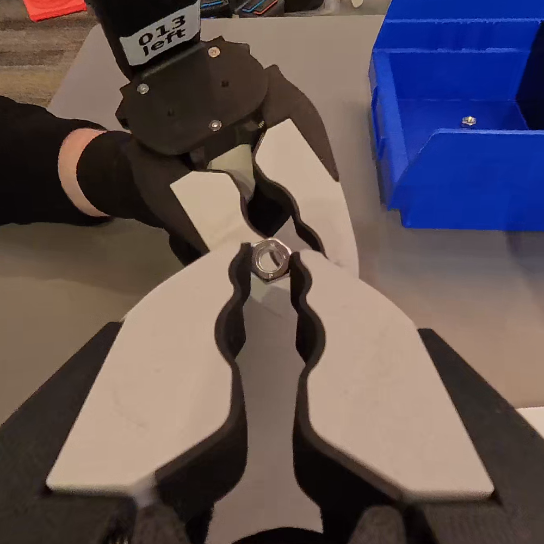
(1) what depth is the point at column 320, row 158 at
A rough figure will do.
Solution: 0.21 m
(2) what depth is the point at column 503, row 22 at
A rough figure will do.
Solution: 0.41 m
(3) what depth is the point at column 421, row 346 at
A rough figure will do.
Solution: 0.09 m
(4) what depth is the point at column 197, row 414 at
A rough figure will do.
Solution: 0.07 m
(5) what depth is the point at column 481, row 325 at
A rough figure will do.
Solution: 0.30 m
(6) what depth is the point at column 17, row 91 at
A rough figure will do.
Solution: 1.91 m
